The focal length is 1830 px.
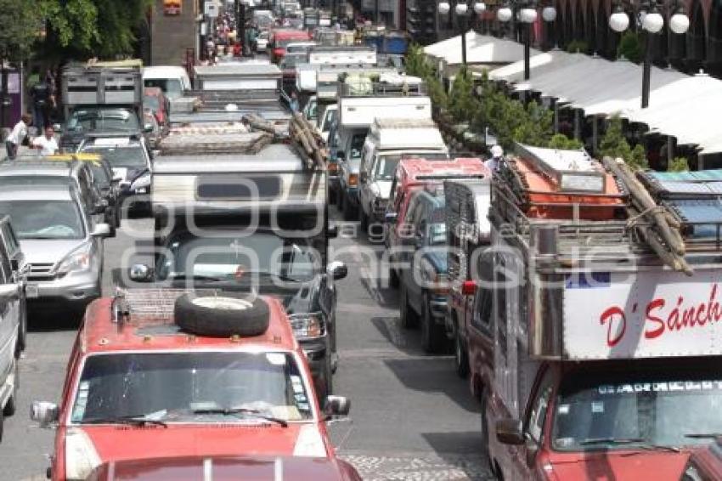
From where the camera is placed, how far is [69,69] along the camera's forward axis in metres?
44.2

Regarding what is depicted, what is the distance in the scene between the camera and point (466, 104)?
40.7 metres

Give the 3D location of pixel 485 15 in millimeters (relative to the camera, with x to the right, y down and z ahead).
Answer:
(4837, -8732, 71250)

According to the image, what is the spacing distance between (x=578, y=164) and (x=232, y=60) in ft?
195

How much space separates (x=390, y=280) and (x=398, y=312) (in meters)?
2.27

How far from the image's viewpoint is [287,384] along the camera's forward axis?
11.1 m

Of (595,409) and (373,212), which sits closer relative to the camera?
(595,409)

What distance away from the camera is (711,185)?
1239 centimetres

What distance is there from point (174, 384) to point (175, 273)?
23.6ft

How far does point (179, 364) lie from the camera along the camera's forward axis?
11117 millimetres

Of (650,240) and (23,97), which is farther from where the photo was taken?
(23,97)

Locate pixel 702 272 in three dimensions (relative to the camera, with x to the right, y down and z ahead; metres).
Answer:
(2.04, 0.19, 10.95)

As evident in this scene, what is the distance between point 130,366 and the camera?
36.5 feet

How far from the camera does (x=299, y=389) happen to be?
11.1 m

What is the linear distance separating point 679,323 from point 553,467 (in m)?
1.19

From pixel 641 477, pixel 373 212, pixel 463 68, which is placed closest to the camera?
pixel 641 477

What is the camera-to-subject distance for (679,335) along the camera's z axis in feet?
35.8

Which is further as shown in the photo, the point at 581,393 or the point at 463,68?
the point at 463,68

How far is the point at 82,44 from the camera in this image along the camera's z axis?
5241 cm

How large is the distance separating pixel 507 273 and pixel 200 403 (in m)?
2.65

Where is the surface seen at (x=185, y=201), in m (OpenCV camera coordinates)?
(-1.85, -0.41, 19.34)

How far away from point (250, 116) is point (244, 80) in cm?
1551

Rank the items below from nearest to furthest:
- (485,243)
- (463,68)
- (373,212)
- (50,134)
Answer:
(485,243)
(373,212)
(50,134)
(463,68)
